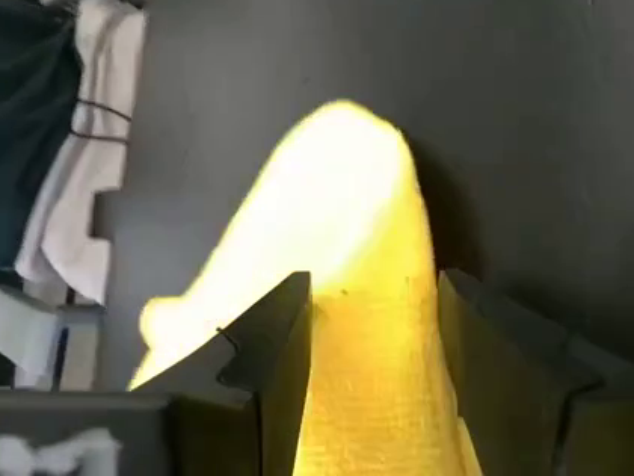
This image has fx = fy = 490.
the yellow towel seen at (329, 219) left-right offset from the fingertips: Left 0.4 inches.
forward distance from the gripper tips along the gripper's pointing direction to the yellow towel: 0.8 inches.
